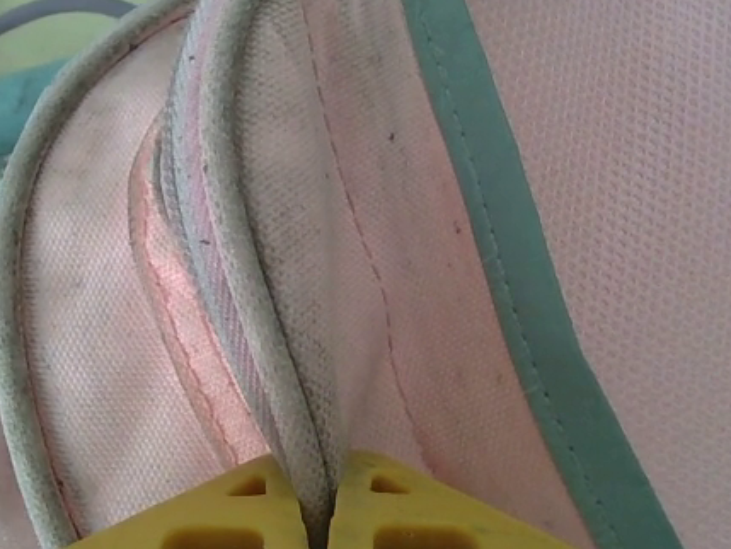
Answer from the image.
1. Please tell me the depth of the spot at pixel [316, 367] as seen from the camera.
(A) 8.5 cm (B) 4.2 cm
(A) 8.5 cm
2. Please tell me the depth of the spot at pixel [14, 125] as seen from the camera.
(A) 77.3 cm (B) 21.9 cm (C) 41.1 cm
(C) 41.1 cm
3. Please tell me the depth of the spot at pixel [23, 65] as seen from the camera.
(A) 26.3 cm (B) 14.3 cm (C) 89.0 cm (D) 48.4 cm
(D) 48.4 cm
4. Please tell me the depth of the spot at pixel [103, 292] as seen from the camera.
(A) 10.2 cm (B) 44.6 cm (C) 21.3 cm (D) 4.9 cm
(A) 10.2 cm
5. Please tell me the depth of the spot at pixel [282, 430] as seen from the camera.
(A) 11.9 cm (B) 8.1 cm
(B) 8.1 cm
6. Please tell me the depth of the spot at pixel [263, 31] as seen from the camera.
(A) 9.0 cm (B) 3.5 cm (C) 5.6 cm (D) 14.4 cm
(A) 9.0 cm
